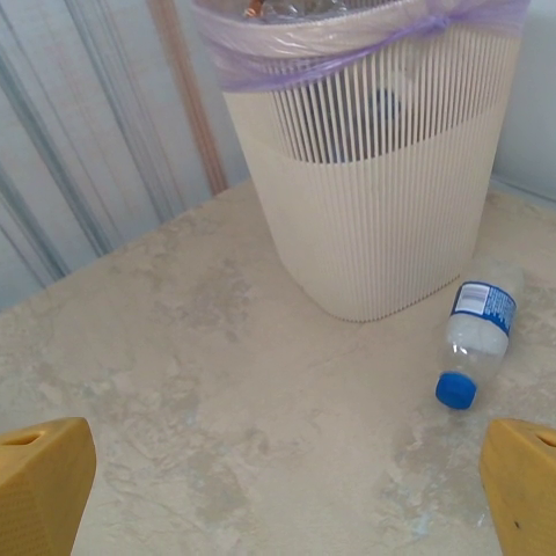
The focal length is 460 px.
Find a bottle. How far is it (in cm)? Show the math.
Position in the image: (488, 295)
Edge pixels: (447, 326), (507, 343)
Size in pixels = √((507 − 447)² + (343 − 326)²) = 62 px
Actual size ≈ 5.2 cm
Distance = focal length × actual size ÷ size in pixels = 460 × 5.2 ÷ 62 = 38.6 cm
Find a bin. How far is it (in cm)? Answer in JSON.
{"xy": [367, 109], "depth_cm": 32.3}
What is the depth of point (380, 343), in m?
0.464
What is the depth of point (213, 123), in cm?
75.6
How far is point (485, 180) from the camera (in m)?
0.436
